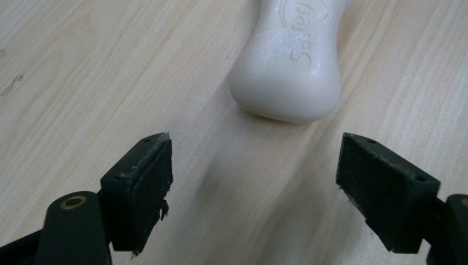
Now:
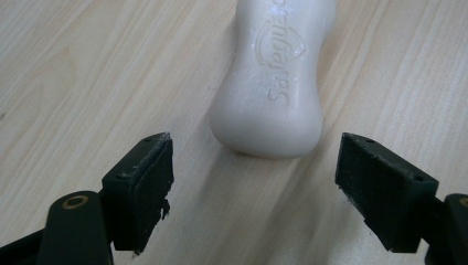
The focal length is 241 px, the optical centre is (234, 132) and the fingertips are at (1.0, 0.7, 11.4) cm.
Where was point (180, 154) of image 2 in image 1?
[195, 119]
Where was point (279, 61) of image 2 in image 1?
[302, 24]
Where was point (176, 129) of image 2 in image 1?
[193, 94]
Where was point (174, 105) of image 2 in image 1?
[193, 71]
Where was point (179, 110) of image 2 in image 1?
[197, 77]
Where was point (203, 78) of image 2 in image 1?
[222, 48]
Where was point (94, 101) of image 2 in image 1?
[112, 65]
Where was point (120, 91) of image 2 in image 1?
[139, 56]
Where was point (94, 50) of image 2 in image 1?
[114, 17]
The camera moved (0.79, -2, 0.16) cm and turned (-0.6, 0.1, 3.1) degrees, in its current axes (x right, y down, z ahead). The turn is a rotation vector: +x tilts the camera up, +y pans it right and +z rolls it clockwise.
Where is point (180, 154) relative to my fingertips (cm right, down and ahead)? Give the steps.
In image 1: (195, 119)
Lens distortion: small
Without the rotation = (195, 119) rotated by (0.6, -0.1, -3.1) degrees = (194, 119)
Parallax in y = 119 - 154 = -35 px
Pixels from centre = 119 - 132 = -13 px
Depth = (focal length * move down - pixels from centre * move ahead) / parallax = (241 * (-2) - (-13) * 0.16) / (-35) = (-482 - (-2.08)) / (-35) = -479.92 / (-35) = 13.7 cm
Right of the camera = (x - centre x) * depth / focal length = (180 - 234) * 13.7 / 241 = -3.1 cm
Down from the camera = (y - centre y) * depth / focal length = (154 - 132) * 13.7 / 241 = 1.3 cm
Offset = (right, down, depth) - fingertips = (-3.1, 1.3, 13.7) - (1.0, 0.7, 11.4) = (-4.1, 0.6, 2.3) cm
Between the fingers? no
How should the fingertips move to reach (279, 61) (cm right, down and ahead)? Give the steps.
In image 1: (302, 24)
Lens distortion: small
Without the rotation = (302, 24) rotated by (0.6, -0.1, -3.1) degrees = (296, 17)
Parallax in y = 17 - 61 = -44 px
Pixels from centre = 17 - 132 = -115 px
Depth = (focal length * move down - pixels from centre * move ahead) / parallax = (241 * (-2) - (-115) * 0.16) / (-44) = (-482 - (-18.4)) / (-44) = -463.6 / (-44) = 10.5 cm
Right of the camera = (x - centre x) * depth / focal length = (279 - 234) * 10.5 / 241 = 2.0 cm
Down from the camera = (y - centre y) * depth / focal length = (61 - 132) * 10.5 / 241 = -3.1 cm
Offset = (right, down, depth) - fingertips = (2.0, -3.1, 10.5) - (1.0, 0.7, 11.4) = (1.0, -3.8, -0.9) cm
Between the fingers? no
